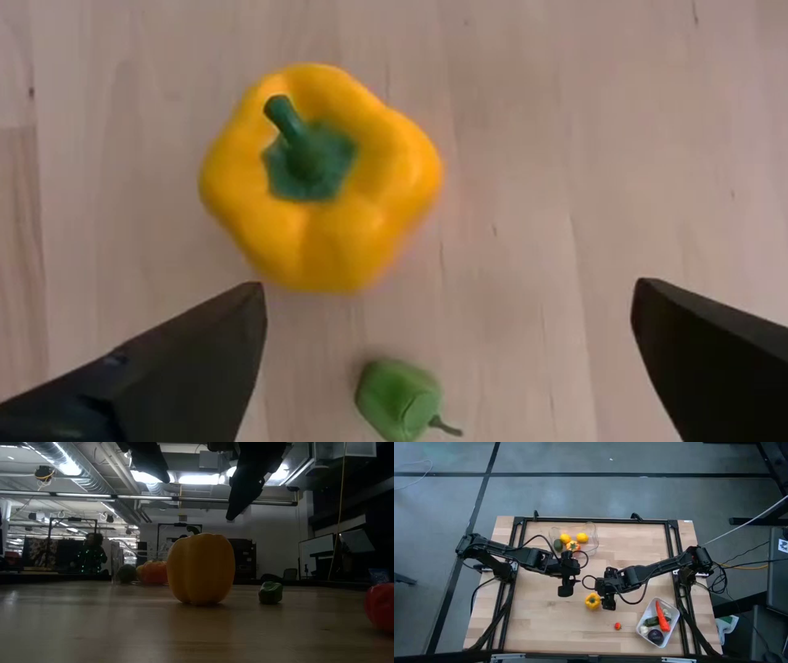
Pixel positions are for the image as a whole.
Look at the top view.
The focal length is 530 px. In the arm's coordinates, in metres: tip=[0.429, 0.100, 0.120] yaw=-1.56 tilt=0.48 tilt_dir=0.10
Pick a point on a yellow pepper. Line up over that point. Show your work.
Yellow pepper: pixel (321, 174)
Spot straight below the gripper: (430, 297)
Error right in the image ≈ -0.033 m
Error up in the image ≈ 0.037 m
Image right, in the arm's axes = (cos(yaw), sin(yaw)) = (cos(-1.56), sin(-1.56)) = (0.011, -1.000)
Image up, in the arm's axes = (-sin(yaw), cos(yaw)) = (1.000, 0.011)
Move = error right · image right + error up · image up = -0.033 · (0.011, -1.000) + 0.037 · (1.000, 0.011) = (0.037, 0.033) m
Target = tip + move = (0.429, 0.100) + (0.037, 0.033) = (0.466, 0.133) m
Distance to move = √(0.037² + 0.033²) = 0.050 m
Already lined up (within 0.02 m)? 0.050 ≥ 0.02, so no
